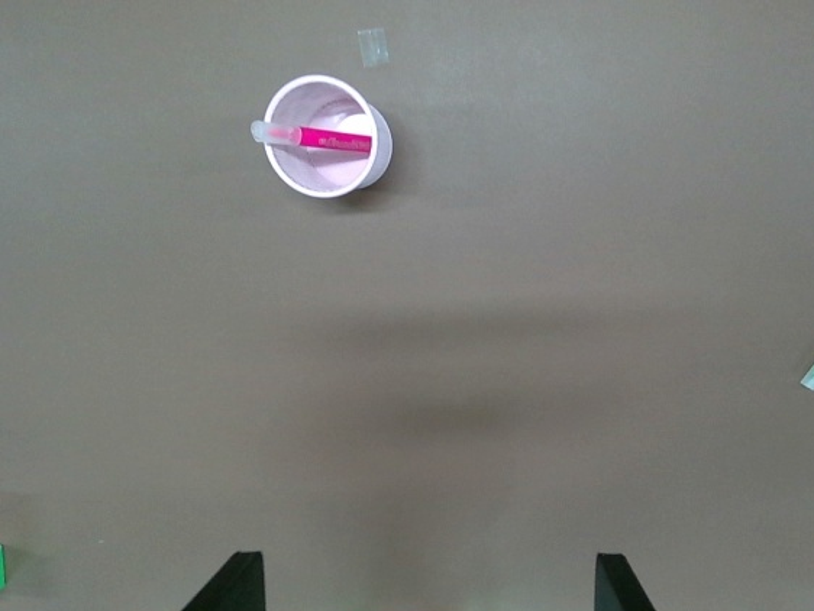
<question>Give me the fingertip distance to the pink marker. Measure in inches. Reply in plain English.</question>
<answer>It's 14.7 in.</answer>
